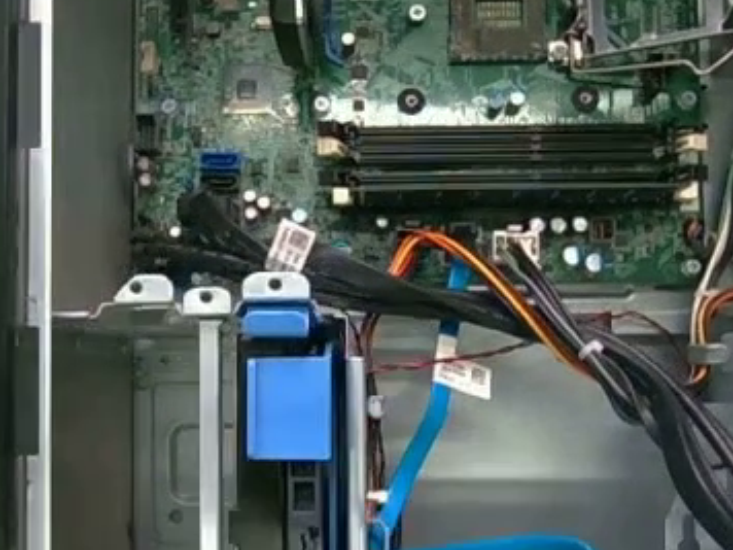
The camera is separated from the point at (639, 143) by 351 mm.
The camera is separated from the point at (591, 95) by 360 mm.
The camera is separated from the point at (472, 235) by 326 mm.
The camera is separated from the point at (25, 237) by 200 mm.
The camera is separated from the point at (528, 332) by 299 mm.
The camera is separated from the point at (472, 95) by 360 mm.
